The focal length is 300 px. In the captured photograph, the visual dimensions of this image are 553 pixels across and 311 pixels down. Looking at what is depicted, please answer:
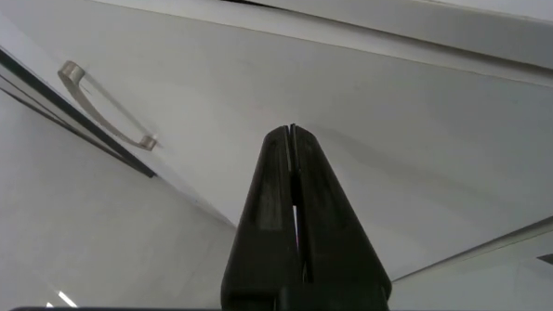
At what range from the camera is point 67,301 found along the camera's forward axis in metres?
0.897

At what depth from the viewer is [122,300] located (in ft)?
2.765

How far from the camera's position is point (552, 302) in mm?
656

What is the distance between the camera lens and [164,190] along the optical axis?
0.972 m

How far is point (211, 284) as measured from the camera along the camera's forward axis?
82.2 centimetres

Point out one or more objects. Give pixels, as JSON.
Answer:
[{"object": "handle", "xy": [92, 110]}]
